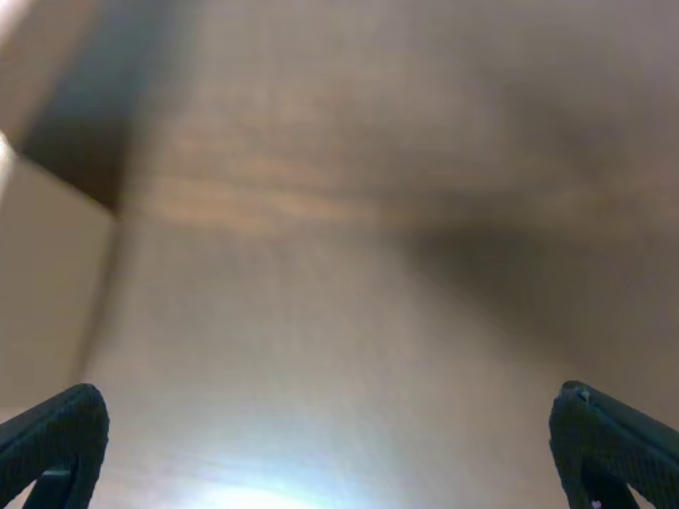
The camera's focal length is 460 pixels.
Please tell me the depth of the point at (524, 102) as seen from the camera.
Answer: 0.304 m
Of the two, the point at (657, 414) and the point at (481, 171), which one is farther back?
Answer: the point at (481, 171)
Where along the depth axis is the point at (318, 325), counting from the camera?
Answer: 0.282 m
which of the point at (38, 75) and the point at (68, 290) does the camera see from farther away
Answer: the point at (68, 290)
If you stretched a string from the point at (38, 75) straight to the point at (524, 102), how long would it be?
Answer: 0.292 m
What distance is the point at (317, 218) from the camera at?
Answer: 0.301 m
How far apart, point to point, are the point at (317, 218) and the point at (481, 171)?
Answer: 0.109 m
